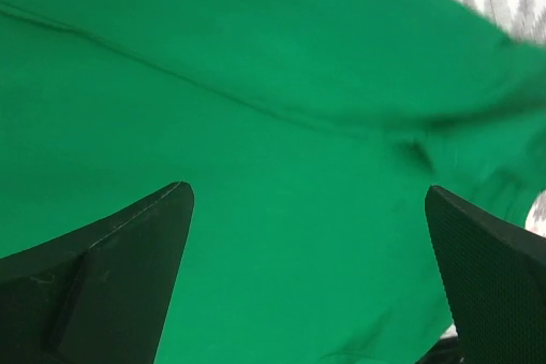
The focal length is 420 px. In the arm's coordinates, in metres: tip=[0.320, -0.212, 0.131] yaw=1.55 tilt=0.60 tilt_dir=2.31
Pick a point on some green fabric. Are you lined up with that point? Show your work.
Green fabric: pixel (190, 31)
Spot straight below the gripper: (220, 91)
Gap right in the picture ≈ -0.012 m
Gap up in the picture ≈ 0.036 m
Picture right, in the arm's axes = (cos(yaw), sin(yaw)) = (cos(1.55), sin(1.55)) = (0.021, 1.000)
Picture up, in the arm's axes = (-sin(yaw), cos(yaw)) = (-1.000, 0.021)
Move = gap right × picture right + gap up × picture up = -0.012 × (0.021, 1.000) + 0.036 × (-1.000, 0.021) = (-0.036, -0.011) m
New position = tip + move = (0.320, -0.212) + (-0.036, -0.011) = (0.284, -0.223) m
Distance to move = √((-0.036)² + (-0.011)²) = 0.038 m
Lined up (within 0.02 m)? 0.038 ≥ 0.02, so no
